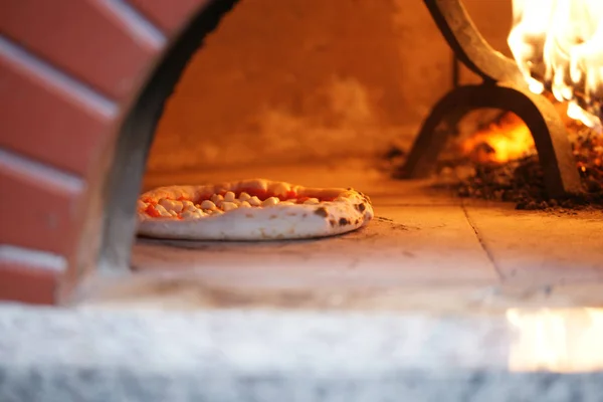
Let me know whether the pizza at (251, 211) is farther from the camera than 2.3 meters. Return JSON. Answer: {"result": false}
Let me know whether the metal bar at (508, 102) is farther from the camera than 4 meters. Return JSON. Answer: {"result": false}
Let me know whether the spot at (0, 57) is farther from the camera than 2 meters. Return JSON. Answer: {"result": false}
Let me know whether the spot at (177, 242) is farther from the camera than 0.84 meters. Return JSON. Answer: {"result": true}
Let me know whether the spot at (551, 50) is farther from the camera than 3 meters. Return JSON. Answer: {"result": false}
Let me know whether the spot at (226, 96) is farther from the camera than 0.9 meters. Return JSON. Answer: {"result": true}
